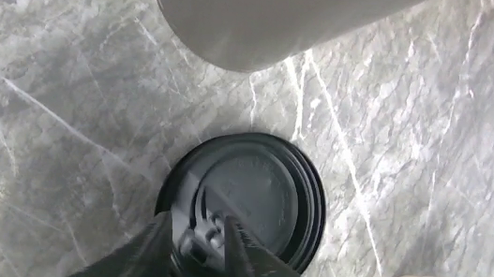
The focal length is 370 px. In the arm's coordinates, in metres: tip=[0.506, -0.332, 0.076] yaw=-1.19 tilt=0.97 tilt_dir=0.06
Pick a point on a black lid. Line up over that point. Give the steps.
Black lid: pixel (261, 196)
Where the gripper would land: (158, 212)
Error right in the picture ≈ 0.058 m
Error up in the picture ≈ 0.009 m
Picture right, in the arm's axes = (cos(yaw), sin(yaw)) = (cos(-1.19), sin(-1.19)) = (0.372, -0.928)
Picture up, in the arm's axes = (-sin(yaw), cos(yaw)) = (0.928, 0.372)
Move = error right × picture right + error up × picture up = 0.058 × (0.372, -0.928) + 0.009 × (0.928, 0.372) = (0.030, -0.050) m
New position = tip + move = (0.506, -0.332) + (0.030, -0.050) = (0.536, -0.382) m
Length of the move = √(0.030² + (-0.050)²) = 0.058 m
Lined up already (within 0.02 m)? 0.058 ≥ 0.02, so no
